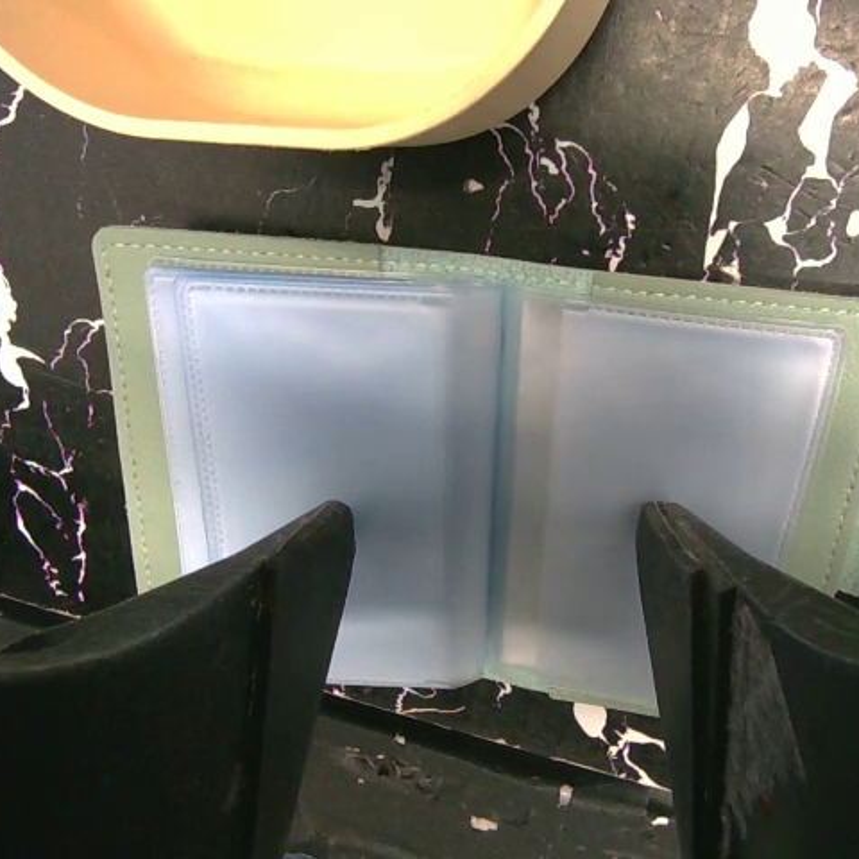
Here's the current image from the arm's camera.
How far are the pincers' tips from the tan tray at <294, 72>?
Answer:
0.095 metres.
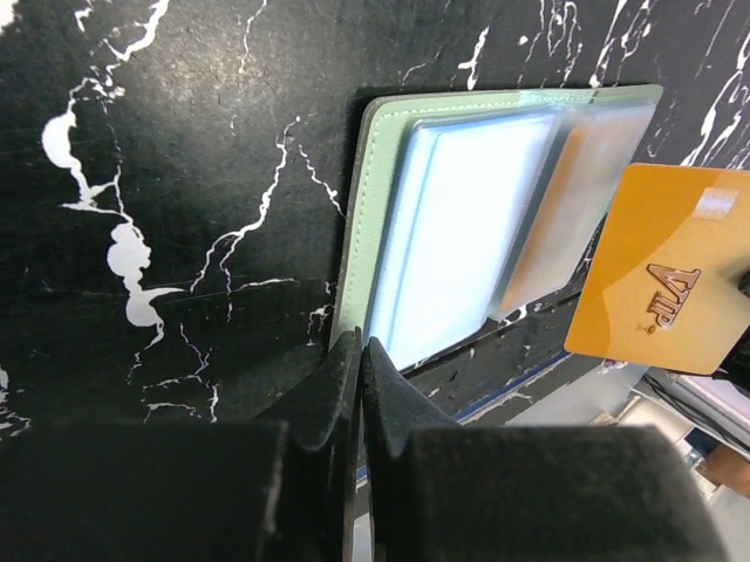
How far are the pincers' tips from the orange credit card at <662, 303>?
Answer:
0.106 metres.
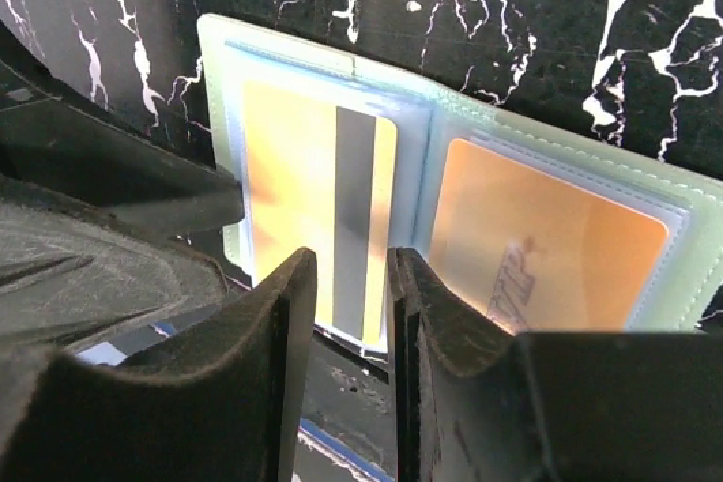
How far are the pincers' tips from the card holder at <646, 240>?
Answer:
0.075 metres.
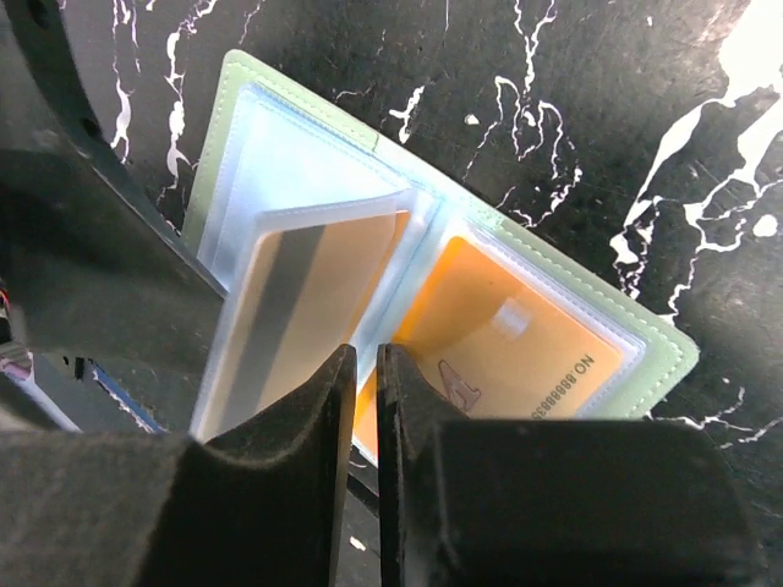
How far are the pincers' tips from the card holder at <335, 239>?
Answer:
0.044 metres.
